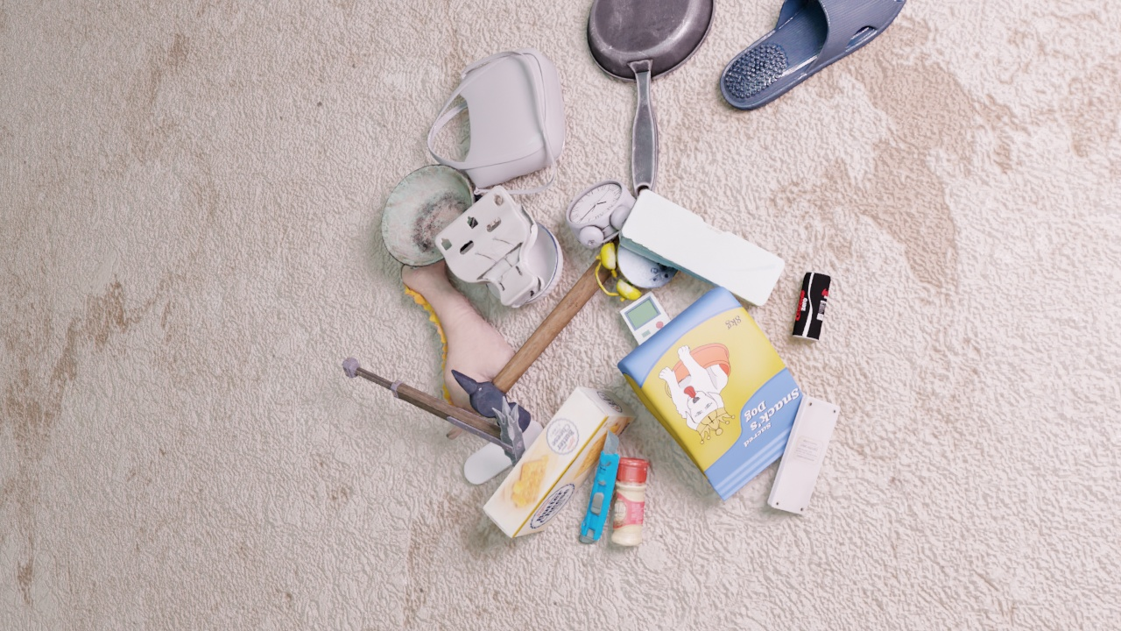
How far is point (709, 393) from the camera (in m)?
0.903
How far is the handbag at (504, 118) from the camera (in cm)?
116.2
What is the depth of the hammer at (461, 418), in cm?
109.9
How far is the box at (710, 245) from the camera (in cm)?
98.3
